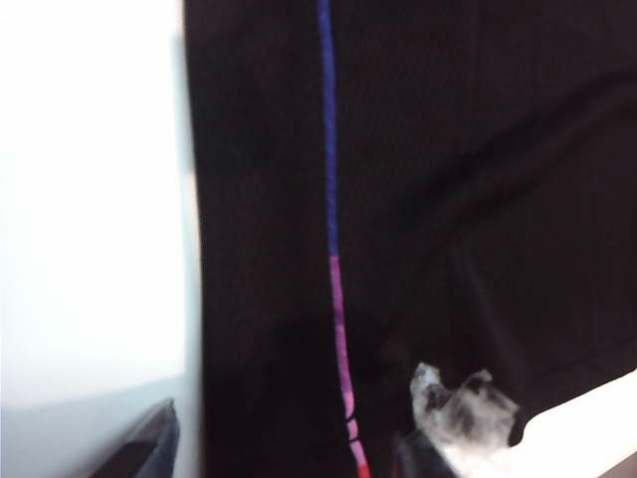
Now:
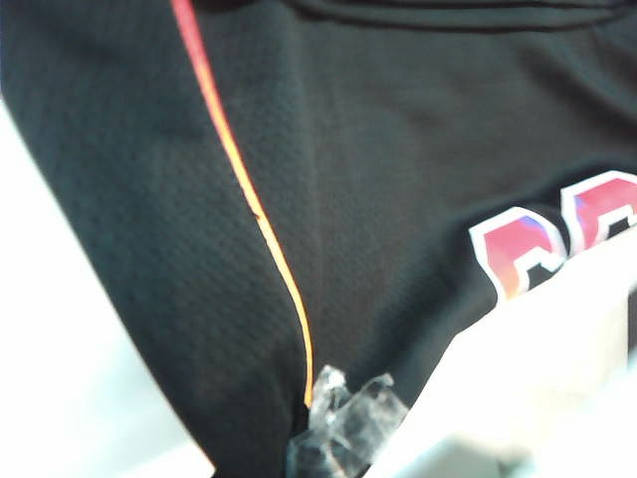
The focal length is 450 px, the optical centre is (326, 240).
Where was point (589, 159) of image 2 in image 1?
out of view
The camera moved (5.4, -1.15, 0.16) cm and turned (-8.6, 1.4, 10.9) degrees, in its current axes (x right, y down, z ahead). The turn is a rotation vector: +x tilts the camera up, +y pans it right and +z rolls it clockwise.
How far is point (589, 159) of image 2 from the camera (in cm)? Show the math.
Same point in image 1: out of view, so can't triangulate
Estimated depth ≈ 26.7 cm
